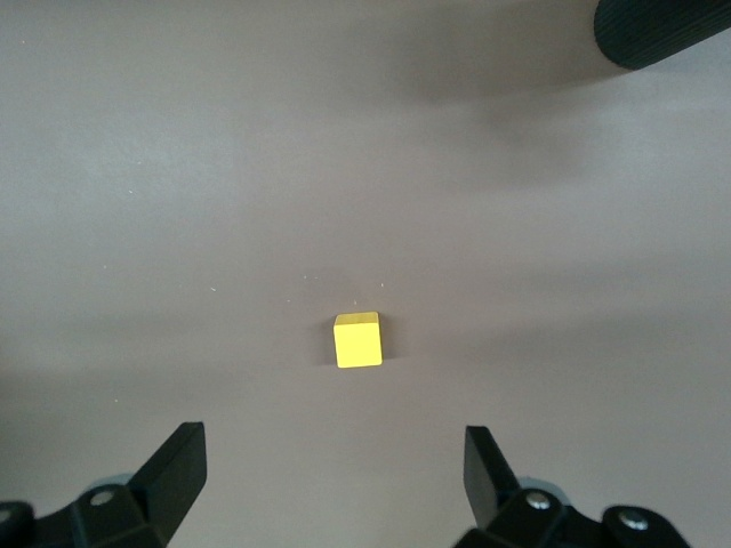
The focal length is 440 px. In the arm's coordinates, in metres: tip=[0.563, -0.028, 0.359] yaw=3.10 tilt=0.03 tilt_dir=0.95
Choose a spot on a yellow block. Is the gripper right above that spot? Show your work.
Yellow block: pixel (356, 331)
Going straight down, the gripper lands at: (361, 283)
Error right in the picture ≈ -0.005 m
Error up in the picture ≈ -0.046 m
Picture right, in the arm's axes = (cos(yaw), sin(yaw)) = (cos(3.10), sin(3.10)) = (-0.999, 0.042)
Picture up, in the arm's axes = (-sin(yaw), cos(yaw)) = (-0.042, -0.999)
Move = error right × picture right + error up × picture up = -0.005 × (-0.999, 0.042) + (-0.046) × (-0.042, -0.999) = (0.007, 0.046) m
New position = tip + move = (0.563, -0.028) + (0.007, 0.046) = (0.570, 0.018) m
Length of the move = √(0.007² + 0.046²) = 0.047 m
Lined up (within 0.02 m)? 0.047 ≥ 0.02, so no
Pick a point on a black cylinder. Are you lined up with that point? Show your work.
Black cylinder: pixel (637, 33)
Going straight down, the gripper lands at: (361, 283)
Error right in the picture ≈ 0.251 m
Error up in the picture ≈ 0.240 m
Picture right, in the arm's axes = (cos(yaw), sin(yaw)) = (cos(3.10), sin(3.10)) = (-0.999, 0.042)
Picture up, in the arm's axes = (-sin(yaw), cos(yaw)) = (-0.042, -0.999)
Move = error right × picture right + error up × picture up = 0.251 × (-0.999, 0.042) + 0.240 × (-0.042, -0.999) = (-0.261, -0.229) m
New position = tip + move = (0.563, -0.028) + (-0.261, -0.229) = (0.302, -0.257) m
Length of the move = √((-0.261)² + (-0.229)²) = 0.347 m
Lined up (within 0.02 m)? 0.347 ≥ 0.02, so no
